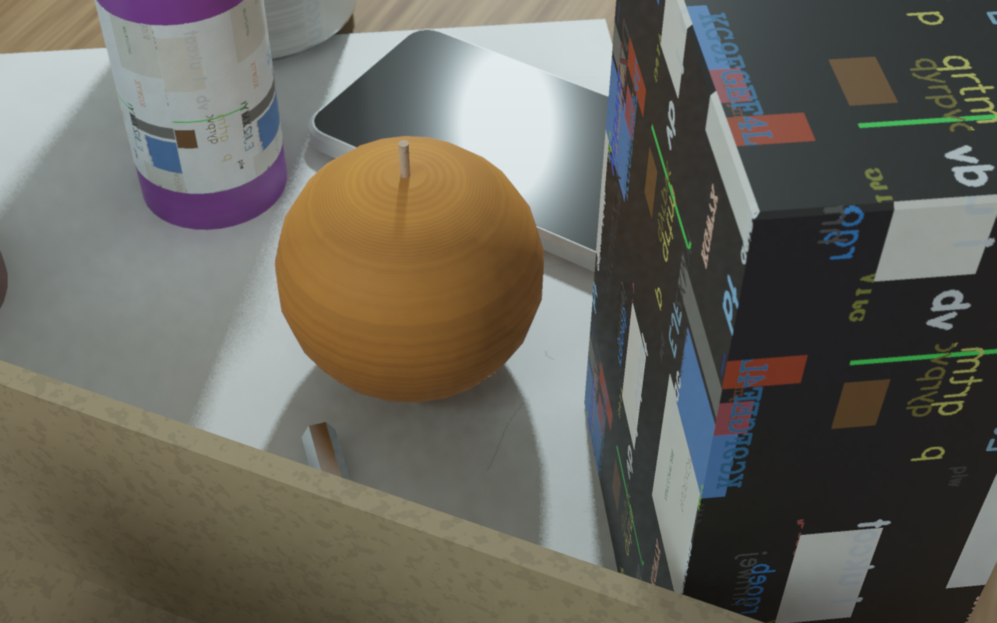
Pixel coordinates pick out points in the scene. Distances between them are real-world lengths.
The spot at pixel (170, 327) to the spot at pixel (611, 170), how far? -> The spot at pixel (170, 327) and the spot at pixel (611, 170) are 0.155 meters apart.
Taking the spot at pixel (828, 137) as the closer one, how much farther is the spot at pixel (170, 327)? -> In this image, the spot at pixel (170, 327) is behind the spot at pixel (828, 137) by roughly 0.194 meters.
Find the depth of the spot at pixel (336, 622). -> Relative to the camera, the spot at pixel (336, 622) sits at a depth of 0.296 meters.
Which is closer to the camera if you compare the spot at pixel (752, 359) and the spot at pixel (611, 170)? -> From the camera's viewpoint, the closer of the spot at pixel (752, 359) and the spot at pixel (611, 170) is the spot at pixel (752, 359).
